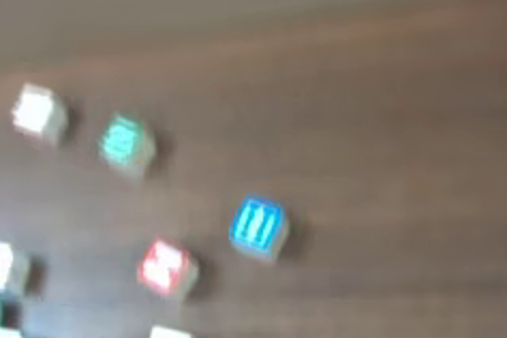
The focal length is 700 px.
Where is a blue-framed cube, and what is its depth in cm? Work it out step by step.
Location: (262, 217)
Edge pixels: (235, 216), (285, 241)
Size in the image = √((285 - 235)² + (241 - 216)²) = 56 px
Actual size ≈ 3.9 cm
Distance = focal length · actual size / size in the image = 700 · 3.9 / 56 = 48.8 cm
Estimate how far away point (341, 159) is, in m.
0.515
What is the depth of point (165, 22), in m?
0.582
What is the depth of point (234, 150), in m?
0.542
